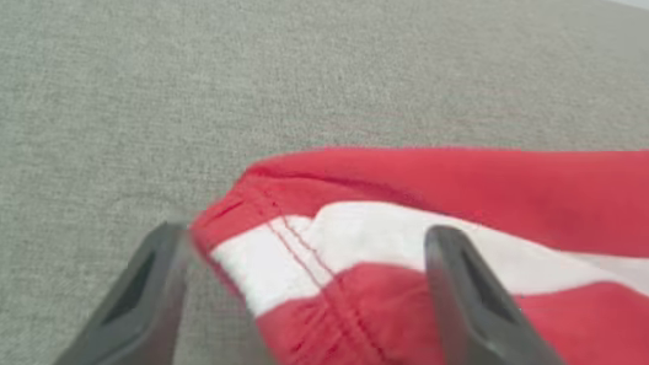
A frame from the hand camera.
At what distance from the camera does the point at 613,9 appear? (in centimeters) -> 43.4
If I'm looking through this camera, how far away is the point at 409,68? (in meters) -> 0.268
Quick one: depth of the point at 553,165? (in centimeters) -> 16.3
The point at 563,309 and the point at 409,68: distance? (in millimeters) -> 157
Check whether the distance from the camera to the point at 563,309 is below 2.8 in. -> No.
